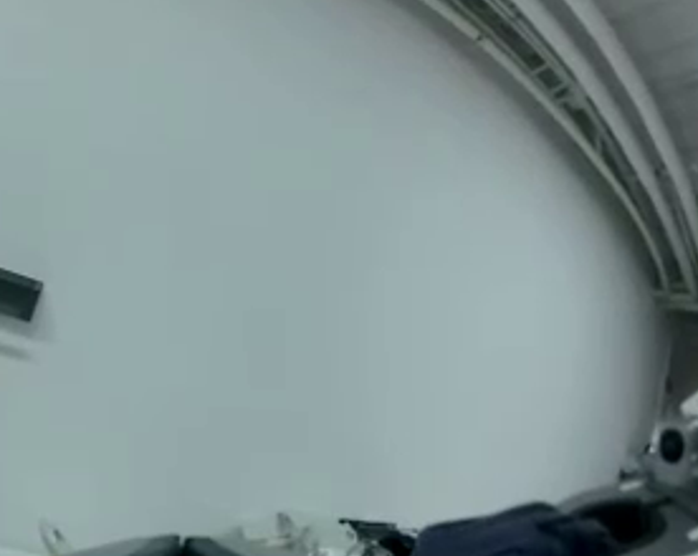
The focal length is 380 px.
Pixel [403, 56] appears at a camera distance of 144.0 centimeters.
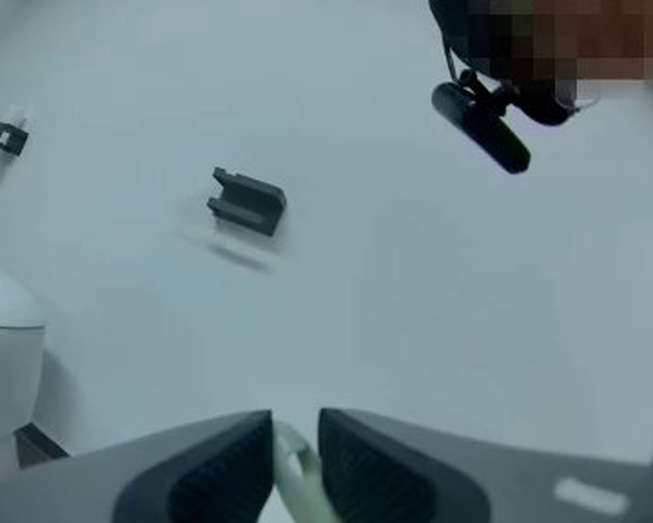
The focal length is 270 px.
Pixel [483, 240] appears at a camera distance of 69.8 centimeters.
